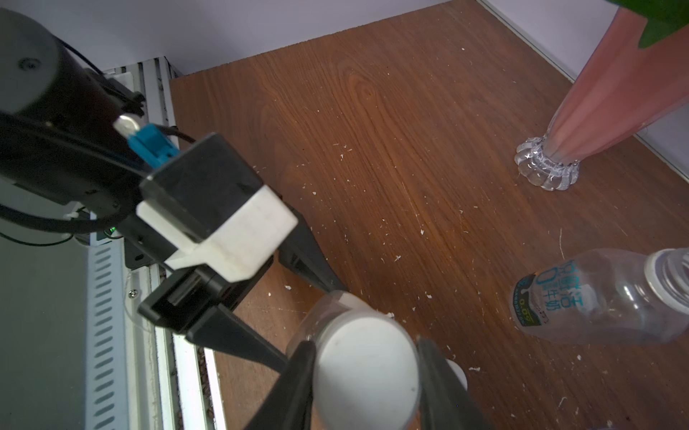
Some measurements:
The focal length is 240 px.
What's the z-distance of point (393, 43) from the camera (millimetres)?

The estimated depth of point (393, 43) from the camera is 523 mm.

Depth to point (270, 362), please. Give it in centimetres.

From the lens, point (270, 362) is about 15.3 cm away.

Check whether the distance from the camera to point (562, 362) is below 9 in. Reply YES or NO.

NO

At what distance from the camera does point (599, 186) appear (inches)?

Looking through the camera, point (599, 186) is about 15.3 in away.

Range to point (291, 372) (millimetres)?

In this image, the depth of point (291, 372) is roughly 73 mm.

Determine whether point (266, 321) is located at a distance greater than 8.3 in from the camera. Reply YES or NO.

YES

